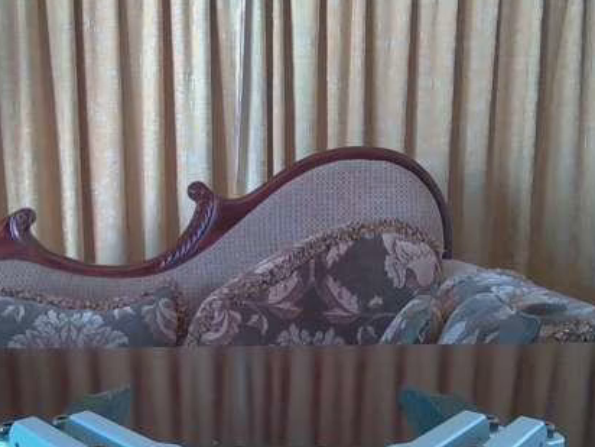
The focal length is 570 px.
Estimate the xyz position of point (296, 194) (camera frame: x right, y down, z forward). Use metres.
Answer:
(-0.006, -0.088, 1.796)

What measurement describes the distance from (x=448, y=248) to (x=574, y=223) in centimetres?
95.3

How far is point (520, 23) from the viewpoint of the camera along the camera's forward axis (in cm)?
244.5

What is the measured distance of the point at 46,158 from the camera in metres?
2.22

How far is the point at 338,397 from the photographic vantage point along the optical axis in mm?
500

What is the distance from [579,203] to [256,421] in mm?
2428

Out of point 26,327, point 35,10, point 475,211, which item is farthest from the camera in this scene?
point 475,211

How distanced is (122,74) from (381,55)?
1.05 m

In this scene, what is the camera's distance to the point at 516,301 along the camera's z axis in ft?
4.25

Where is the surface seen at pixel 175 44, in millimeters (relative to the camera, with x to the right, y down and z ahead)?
(-483, -703, 2241)

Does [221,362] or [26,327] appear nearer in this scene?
[221,362]

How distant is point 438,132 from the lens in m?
2.42

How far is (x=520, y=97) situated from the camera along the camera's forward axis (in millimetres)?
2461

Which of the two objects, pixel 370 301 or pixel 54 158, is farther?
pixel 54 158

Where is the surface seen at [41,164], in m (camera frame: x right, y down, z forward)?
(-1.035, -0.242, 2.212)

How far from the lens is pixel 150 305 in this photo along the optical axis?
1.56 meters

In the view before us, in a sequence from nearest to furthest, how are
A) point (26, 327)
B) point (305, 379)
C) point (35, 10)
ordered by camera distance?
point (305, 379) → point (26, 327) → point (35, 10)

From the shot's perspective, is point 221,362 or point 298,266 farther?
point 298,266

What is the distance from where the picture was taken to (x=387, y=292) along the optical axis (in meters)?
1.55

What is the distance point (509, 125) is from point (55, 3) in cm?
189.4

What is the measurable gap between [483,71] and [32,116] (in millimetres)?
1829

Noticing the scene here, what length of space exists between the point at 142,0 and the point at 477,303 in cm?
174.6

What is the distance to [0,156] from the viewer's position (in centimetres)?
221.0
